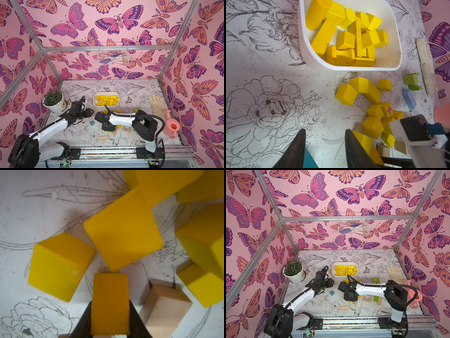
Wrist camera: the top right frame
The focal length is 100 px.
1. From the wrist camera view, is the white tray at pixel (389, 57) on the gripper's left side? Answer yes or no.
No
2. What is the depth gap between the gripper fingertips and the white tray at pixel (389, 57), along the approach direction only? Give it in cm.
18.4 cm.
